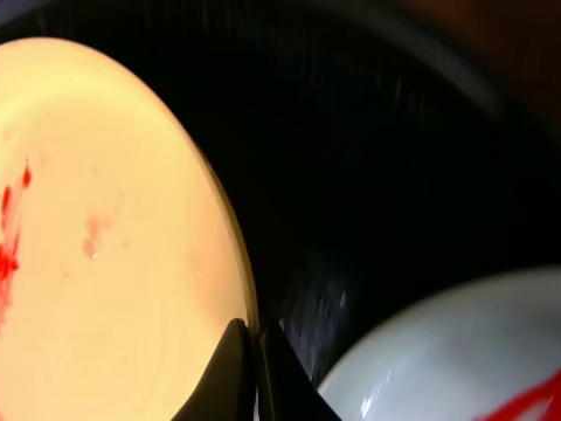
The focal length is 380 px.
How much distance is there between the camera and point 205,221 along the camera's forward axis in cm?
10.2

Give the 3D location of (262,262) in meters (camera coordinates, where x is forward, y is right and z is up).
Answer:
(0.151, -0.008, -0.021)

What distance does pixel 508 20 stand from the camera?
14.3cm

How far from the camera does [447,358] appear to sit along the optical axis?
127 millimetres

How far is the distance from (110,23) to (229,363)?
6.22 inches

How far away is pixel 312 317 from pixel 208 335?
54 mm

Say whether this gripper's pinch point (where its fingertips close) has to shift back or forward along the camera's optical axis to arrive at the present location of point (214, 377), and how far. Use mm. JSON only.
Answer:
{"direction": "back", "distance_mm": 30}

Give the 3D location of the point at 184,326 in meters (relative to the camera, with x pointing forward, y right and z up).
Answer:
(0.106, -0.028, -0.033)

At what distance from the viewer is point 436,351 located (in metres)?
0.127

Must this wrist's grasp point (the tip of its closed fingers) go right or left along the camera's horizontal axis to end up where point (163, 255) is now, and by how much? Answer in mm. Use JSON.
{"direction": "left", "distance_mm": 24}

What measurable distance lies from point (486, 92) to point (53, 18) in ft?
0.613

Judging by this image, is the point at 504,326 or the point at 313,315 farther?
the point at 313,315

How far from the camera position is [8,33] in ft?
0.555

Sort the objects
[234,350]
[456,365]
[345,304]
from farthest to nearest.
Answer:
[345,304] > [456,365] > [234,350]

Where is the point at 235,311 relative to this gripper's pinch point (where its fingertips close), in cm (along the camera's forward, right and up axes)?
(0.8, -0.3, 0.7)

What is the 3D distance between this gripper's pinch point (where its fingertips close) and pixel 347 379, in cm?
5.3

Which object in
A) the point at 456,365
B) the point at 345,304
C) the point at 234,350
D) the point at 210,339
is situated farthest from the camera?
the point at 345,304

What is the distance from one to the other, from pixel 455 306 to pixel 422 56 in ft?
0.294

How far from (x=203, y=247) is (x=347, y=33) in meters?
0.101

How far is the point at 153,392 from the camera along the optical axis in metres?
0.111

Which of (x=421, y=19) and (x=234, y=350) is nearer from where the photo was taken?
(x=234, y=350)

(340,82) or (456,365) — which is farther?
(340,82)

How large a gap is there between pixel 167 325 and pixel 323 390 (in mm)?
59

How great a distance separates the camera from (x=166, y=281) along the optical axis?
106 millimetres

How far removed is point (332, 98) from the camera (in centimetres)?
14.9

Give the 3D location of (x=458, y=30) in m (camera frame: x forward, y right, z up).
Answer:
(0.145, 0.065, 0.066)

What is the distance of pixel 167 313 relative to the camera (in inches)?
4.20
